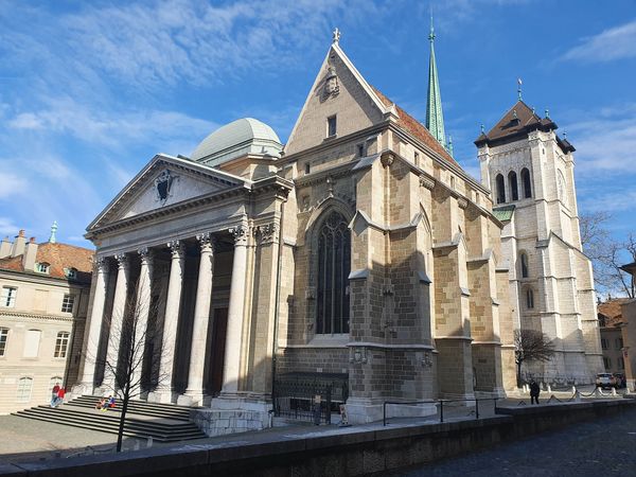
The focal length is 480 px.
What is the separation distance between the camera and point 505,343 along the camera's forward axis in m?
27.3

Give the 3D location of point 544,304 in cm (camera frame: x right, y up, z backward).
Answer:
(2355, -689, -5022)

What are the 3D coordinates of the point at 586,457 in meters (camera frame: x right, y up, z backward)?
(5.65, -4.60, -10.14)

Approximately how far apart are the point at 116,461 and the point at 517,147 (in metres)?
61.8

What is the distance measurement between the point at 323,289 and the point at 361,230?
420 cm

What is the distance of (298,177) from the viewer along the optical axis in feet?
82.5

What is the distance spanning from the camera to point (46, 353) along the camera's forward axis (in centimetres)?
3456

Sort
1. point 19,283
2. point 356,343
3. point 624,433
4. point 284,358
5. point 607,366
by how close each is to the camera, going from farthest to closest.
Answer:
1. point 607,366
2. point 19,283
3. point 284,358
4. point 356,343
5. point 624,433

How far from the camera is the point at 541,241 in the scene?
174ft

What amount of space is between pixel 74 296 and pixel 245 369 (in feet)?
69.5

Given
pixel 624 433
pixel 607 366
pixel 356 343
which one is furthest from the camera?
pixel 607 366

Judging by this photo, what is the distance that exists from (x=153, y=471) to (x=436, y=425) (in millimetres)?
5935

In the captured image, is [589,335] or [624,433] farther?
[589,335]

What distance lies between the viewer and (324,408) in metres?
20.1

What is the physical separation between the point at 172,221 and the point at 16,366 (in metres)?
16.2

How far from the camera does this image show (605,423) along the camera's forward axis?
647 inches

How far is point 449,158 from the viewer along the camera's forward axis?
2995cm

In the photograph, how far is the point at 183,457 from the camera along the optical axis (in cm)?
530

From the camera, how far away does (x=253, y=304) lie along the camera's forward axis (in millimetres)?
23469

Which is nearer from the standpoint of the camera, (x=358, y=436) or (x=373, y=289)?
(x=358, y=436)

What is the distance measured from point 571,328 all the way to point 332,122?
3810 cm

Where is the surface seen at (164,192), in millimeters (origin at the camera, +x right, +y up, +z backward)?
(-9164, 2759, -28875)

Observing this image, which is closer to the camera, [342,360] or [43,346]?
[342,360]
